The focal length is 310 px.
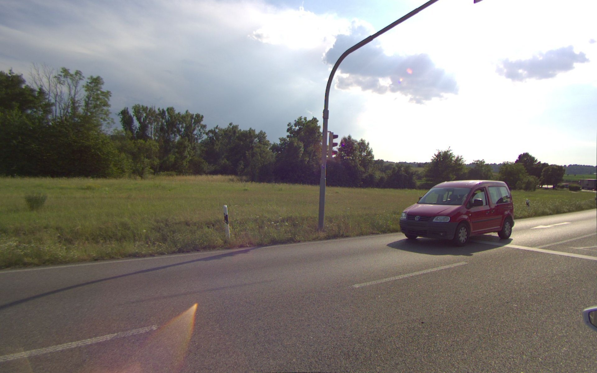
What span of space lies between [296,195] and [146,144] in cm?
3397

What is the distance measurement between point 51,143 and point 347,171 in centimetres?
4501

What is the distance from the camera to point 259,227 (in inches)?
387

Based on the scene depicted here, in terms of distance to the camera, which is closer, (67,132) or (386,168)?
(67,132)

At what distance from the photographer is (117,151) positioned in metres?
46.1

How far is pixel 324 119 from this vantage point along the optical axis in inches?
398

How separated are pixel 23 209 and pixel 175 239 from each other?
510 cm

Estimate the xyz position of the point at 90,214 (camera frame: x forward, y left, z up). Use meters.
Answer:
(8.83, 6.05, -0.72)

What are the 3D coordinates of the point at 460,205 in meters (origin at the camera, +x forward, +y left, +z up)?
(8.94, -4.67, -0.47)

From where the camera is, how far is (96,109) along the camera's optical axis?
39.3 meters

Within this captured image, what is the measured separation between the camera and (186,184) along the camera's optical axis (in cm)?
1871

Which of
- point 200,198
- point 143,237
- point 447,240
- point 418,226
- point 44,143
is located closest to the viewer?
point 143,237

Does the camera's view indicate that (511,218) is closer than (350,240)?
No

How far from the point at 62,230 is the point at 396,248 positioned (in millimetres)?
8176

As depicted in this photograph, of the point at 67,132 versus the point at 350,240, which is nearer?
the point at 350,240

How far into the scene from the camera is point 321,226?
10.4 meters

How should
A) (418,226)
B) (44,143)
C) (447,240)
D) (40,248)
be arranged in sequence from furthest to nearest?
(44,143)
(418,226)
(447,240)
(40,248)

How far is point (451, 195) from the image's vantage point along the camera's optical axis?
1087 centimetres

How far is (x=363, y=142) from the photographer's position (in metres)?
64.0

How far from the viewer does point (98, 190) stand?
45.9 feet

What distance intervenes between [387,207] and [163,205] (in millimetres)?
9814

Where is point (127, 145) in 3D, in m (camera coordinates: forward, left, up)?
(42.39, 24.05, 5.71)

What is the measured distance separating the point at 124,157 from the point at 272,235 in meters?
45.1
